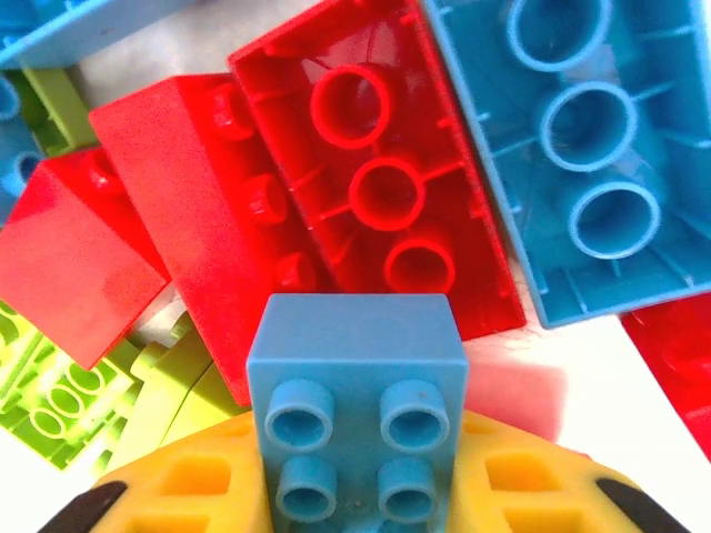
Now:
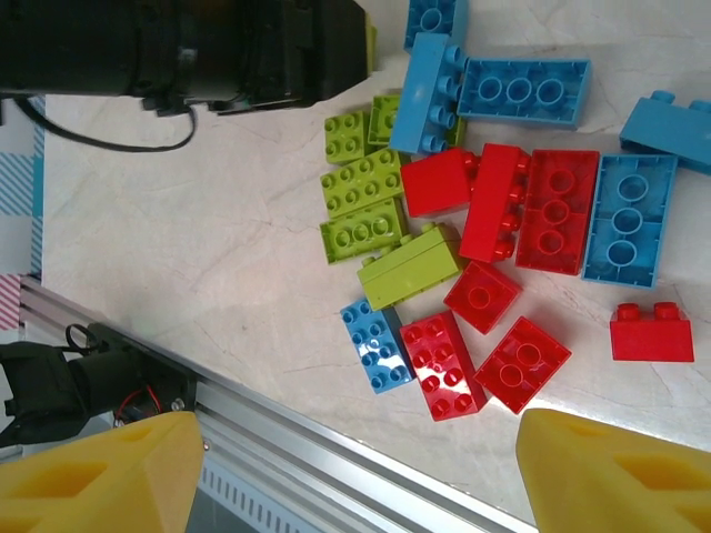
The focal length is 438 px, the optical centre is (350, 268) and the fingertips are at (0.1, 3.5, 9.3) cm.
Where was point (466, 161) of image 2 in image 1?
[97, 181]
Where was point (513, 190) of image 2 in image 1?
[254, 193]
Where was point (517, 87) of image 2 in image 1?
out of view
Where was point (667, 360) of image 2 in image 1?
out of view
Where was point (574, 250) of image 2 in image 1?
[488, 265]
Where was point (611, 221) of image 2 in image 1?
[543, 145]
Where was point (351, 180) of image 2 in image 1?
out of view
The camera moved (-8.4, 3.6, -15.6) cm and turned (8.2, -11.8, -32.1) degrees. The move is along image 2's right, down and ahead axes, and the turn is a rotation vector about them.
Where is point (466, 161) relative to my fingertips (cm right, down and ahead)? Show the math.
Same point in image 1: (97, 181)
Lens distortion: small
With the camera's turn undone = (97, 181) rotated by (-8.2, 11.8, 32.1) degrees = (265, 162)
Shift in x = 265 − 466 = -201 px
Pixels from centre = 265 − 350 = -85 px
Depth = (focal length × move right − pixels from centre × move ahead) / shift = (438 × (-8.4) − (-85) × (-15.6)) / (-201) = (-3679.2 − 1326) / (-201) = -5005.2 / (-201) = 24.9 cm
Right of the camera = (x − centre x) × depth / focal length = (466 − 350) × 24.9 / 438 = 6.6 cm
Down from the camera = (y − centre y) × depth / focal length = (161 − 268) × 24.9 / 438 = -6.1 cm
Offset = (right, down, depth) − fingertips = (6.6, -6.1, 24.9) − (0.1, 3.5, 9.3) = (6.5, -9.6, 15.6) cm
Between the fingers? no
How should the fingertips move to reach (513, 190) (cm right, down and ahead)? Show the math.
Same point in image 1: (254, 193)
Lens distortion: small
With the camera's turn undone = (254, 193) rotated by (-8.2, 11.8, 32.1) degrees = (378, 240)
Shift in x = 378 − 513 = -135 px
Pixels from centre = 378 − 350 = 28 px
Depth = (focal length × move right − pixels from centre × move ahead) / shift = (438 × (-8.4) − 28 × (-15.6)) / (-135) = (-3679.2 − (-436.8)) / (-135) = -3242.4 / (-135) = 24.0 cm
Right of the camera = (x − centre x) × depth / focal length = (513 − 350) × 24.0 / 438 = 8.9 cm
Down from the camera = (y − centre y) × depth / focal length = (190 − 268) × 24.0 / 438 = -4.3 cm
Offset = (right, down, depth) − fingertips = (8.9, -4.3, 24.0) − (0.1, 3.5, 9.3) = (8.8, -7.8, 14.7) cm
Between the fingers? no
